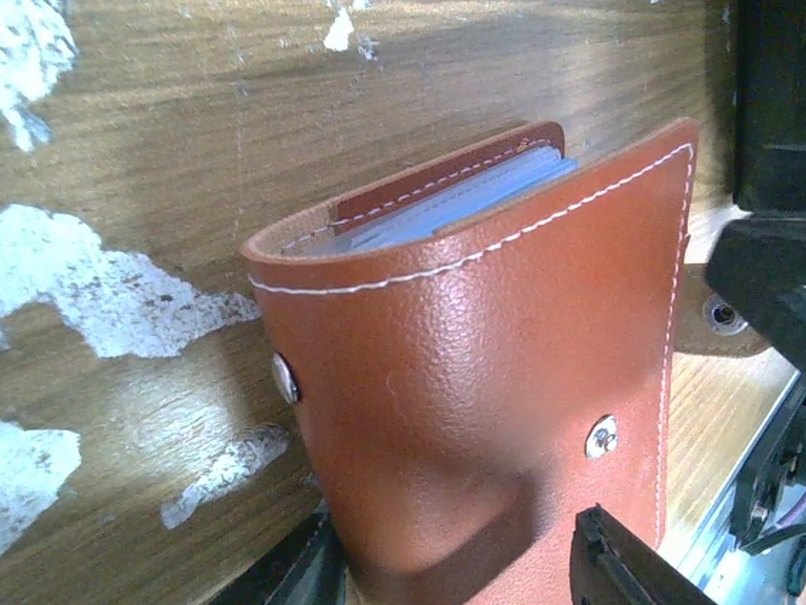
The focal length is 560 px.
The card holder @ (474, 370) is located 3.9 cm from the end effector's fingertips.
